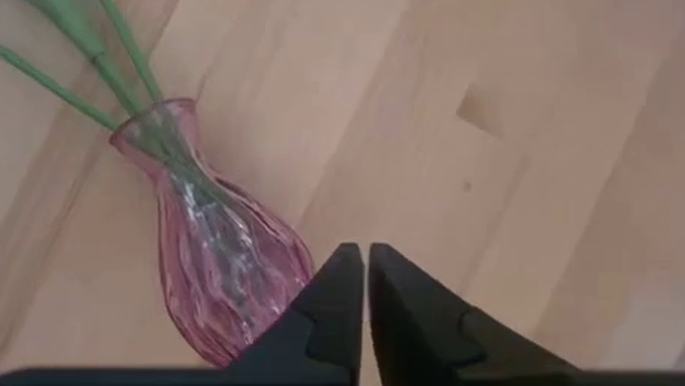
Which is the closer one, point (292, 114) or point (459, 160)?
point (292, 114)

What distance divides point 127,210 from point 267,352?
0.168m

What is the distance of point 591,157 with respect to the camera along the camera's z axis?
0.259m

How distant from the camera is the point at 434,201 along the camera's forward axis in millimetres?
240

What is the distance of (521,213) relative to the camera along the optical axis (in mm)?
253

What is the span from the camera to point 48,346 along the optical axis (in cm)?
20.3

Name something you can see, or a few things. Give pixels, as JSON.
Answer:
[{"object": "pink ribbed glass vase", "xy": [216, 264]}]

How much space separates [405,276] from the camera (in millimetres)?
87

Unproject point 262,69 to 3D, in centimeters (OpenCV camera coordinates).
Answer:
(-3.6, -5.5, 21.2)

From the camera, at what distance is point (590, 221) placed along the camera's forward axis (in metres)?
0.263

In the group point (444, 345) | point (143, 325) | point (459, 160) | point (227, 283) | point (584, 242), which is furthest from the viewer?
point (584, 242)

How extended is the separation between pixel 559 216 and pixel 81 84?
237mm

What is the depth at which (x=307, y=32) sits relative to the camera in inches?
8.45

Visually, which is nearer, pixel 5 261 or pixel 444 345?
pixel 444 345

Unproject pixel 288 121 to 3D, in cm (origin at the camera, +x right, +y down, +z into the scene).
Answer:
(-2.5, -3.2, 21.7)

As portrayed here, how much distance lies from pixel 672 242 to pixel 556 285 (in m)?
0.074

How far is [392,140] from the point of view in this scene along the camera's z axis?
0.756 feet

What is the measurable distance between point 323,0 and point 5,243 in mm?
173
